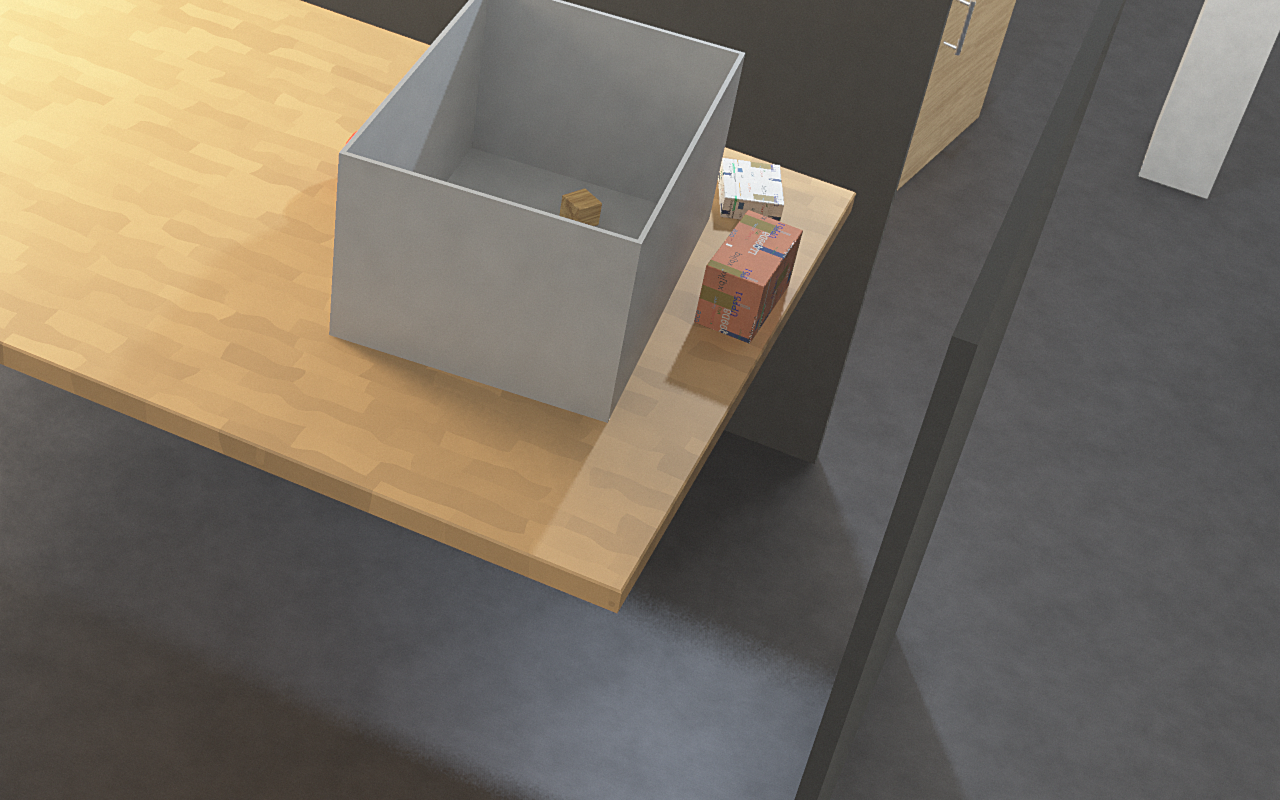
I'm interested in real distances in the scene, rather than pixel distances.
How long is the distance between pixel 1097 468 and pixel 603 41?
1.344m

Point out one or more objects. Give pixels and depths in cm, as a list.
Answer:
- box (750,189): 209.4 cm

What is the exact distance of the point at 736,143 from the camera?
8.390 feet

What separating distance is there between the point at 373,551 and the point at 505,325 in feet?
2.912

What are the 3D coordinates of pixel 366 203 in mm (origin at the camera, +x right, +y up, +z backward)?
(-261, 187, -1706)

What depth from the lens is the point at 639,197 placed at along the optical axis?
6.859 feet

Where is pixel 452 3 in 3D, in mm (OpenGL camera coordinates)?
(-273, 577, -2602)

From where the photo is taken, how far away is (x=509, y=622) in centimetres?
248.5

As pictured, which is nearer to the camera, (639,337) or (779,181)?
(639,337)

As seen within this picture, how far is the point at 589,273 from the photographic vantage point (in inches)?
66.10

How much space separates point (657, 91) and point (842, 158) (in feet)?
1.876

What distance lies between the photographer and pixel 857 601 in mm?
2621

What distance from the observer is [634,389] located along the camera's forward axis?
182.9 centimetres

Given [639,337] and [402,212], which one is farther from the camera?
[639,337]

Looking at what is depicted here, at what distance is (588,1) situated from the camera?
8.253ft

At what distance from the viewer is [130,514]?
2.530 meters

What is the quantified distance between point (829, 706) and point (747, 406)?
1.272 m

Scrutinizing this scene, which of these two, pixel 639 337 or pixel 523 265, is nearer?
pixel 523 265
